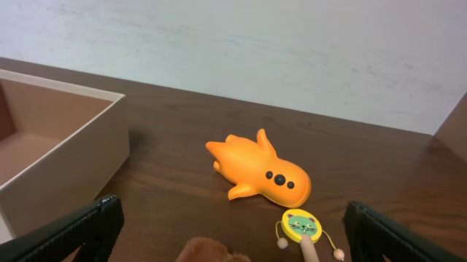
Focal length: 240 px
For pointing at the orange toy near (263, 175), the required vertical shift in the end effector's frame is down.
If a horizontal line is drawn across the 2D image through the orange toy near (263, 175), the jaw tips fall below it.
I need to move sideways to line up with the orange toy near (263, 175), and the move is 1.6 inches right.
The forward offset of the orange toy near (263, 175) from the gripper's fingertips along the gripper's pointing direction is 7.1 inches.
